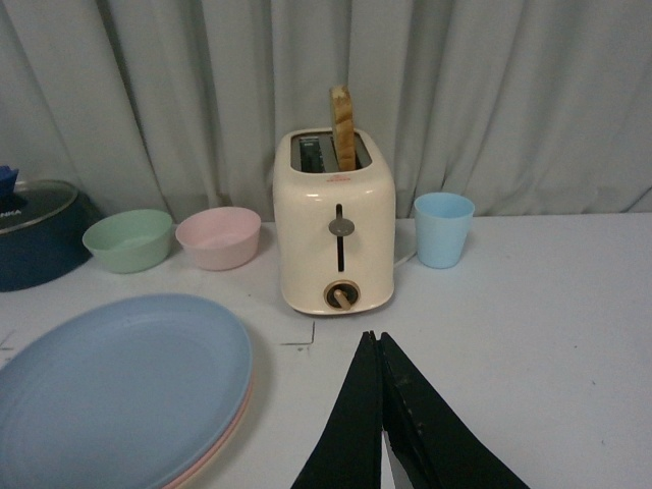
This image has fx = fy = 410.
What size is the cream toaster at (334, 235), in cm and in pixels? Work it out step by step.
Physical span: about 19.4 cm
Edge pixels: (334, 150), (334, 314)
Span in the image = 314 - 150 = 164 px
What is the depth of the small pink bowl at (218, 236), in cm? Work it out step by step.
Physical span: about 11.3 cm
Edge pixels: (177, 238), (258, 238)
Span in the image = 258 - 177 = 81 px
Distance = focal length * physical span / span in the image = 410 * 11.3 / 81 = 57.2 cm
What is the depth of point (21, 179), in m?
0.62
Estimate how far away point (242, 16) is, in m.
0.48
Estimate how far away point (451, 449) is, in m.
0.06
